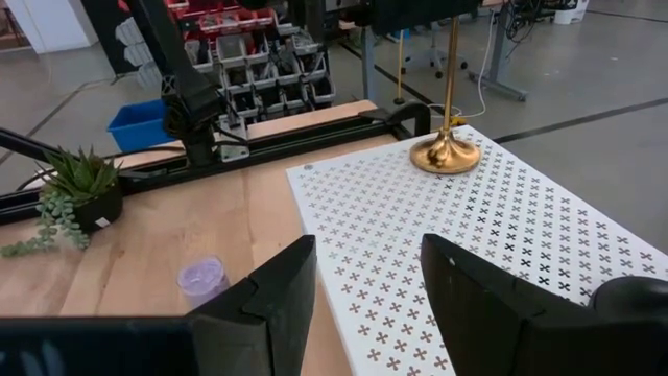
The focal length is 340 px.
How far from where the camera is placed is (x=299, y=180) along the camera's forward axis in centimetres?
32.8

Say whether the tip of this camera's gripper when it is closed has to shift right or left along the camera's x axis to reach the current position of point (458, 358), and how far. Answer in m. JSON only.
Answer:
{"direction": "right", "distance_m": 0.019}

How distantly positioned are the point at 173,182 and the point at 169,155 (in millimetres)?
105

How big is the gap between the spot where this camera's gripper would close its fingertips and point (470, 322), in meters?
0.04

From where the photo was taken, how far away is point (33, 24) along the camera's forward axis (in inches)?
159.86

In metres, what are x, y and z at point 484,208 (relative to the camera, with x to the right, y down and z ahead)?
(0.122, 0.015, 0.274)

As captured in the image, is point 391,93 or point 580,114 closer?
point 580,114

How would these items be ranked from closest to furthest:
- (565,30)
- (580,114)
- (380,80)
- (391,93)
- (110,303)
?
(110,303)
(580,114)
(391,93)
(380,80)
(565,30)

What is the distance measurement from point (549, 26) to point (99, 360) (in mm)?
5177

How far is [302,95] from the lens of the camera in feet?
7.06

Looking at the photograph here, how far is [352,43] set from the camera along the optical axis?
4032 millimetres

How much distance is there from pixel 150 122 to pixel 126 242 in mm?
1778

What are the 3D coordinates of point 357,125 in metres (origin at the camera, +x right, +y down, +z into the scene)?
(0.045, -0.132, 0.689)

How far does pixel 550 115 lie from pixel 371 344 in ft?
8.84

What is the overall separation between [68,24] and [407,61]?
13.659ft

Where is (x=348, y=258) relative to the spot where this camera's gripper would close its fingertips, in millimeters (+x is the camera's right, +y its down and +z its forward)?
(-1, 31, 135)

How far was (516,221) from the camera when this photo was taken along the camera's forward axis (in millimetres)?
257

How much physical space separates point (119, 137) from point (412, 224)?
7.248ft

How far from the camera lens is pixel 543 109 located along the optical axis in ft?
7.97

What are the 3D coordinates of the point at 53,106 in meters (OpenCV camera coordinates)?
(-2.723, -0.816, 3.227)

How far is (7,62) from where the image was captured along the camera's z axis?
186.81 inches

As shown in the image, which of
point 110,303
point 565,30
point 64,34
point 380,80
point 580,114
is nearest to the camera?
point 110,303

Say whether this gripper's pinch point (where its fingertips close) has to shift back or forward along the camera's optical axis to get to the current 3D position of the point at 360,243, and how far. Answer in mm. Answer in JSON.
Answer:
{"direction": "forward", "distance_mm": 145}

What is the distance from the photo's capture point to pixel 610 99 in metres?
2.44

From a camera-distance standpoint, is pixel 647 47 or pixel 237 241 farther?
pixel 647 47

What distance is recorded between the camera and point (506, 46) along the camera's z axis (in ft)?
8.46

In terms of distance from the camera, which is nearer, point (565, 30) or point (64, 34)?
point (565, 30)
